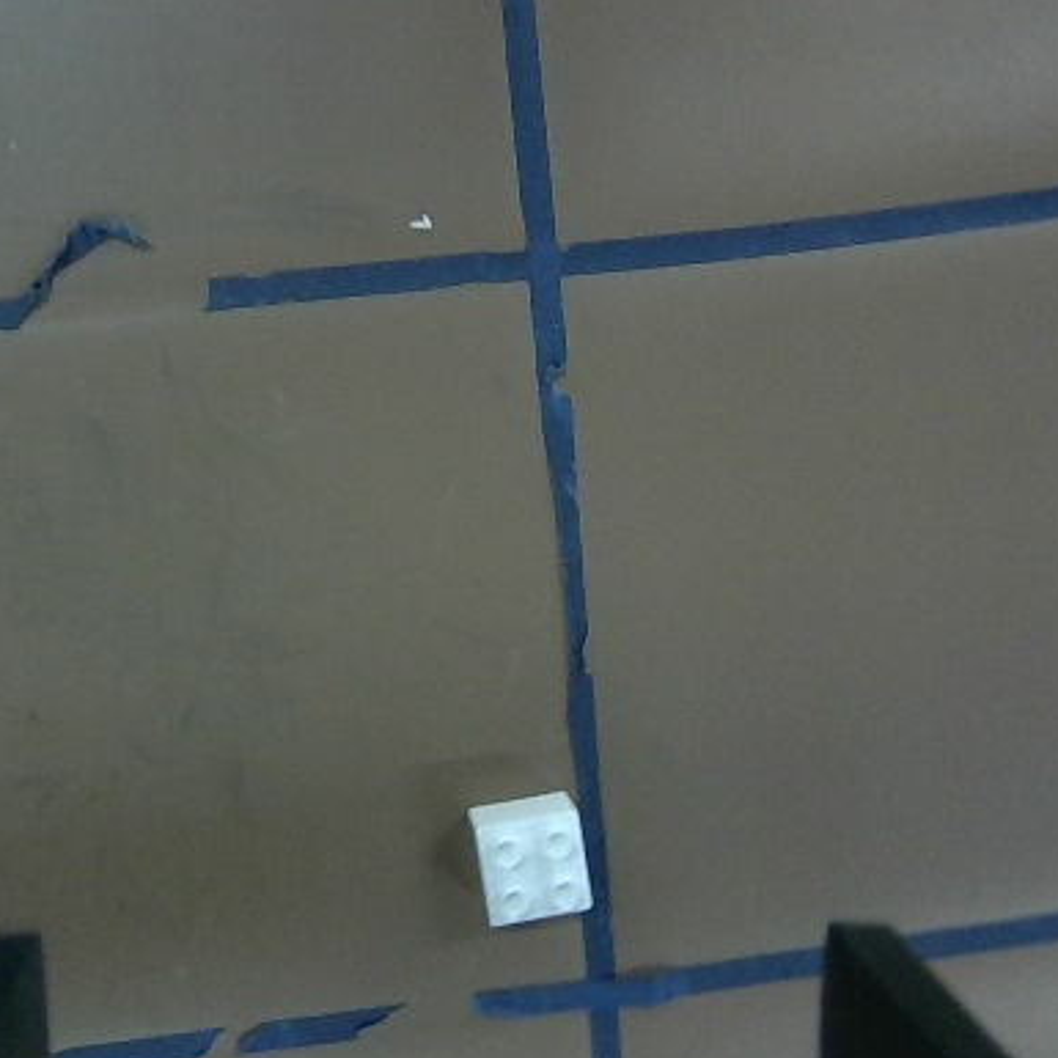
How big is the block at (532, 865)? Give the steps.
Actual size ≈ 3.5 cm
Endpoints: (520, 801), (542, 917)
Size in pixels = √((542 - 520)² + (917 - 801)²) = 118 px
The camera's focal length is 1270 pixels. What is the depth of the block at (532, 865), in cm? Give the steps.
Distance from the camera = focal length × actual size / size in pixels = 1270 × 3.5 / 118 = 37.7 cm
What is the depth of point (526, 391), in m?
0.40
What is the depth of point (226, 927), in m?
0.40
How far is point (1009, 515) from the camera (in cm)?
40.8
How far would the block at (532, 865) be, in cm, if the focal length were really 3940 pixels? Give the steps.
Distance from the camera = focal length × actual size / size in pixels = 3940 × 3.5 / 118 = 116.9 cm
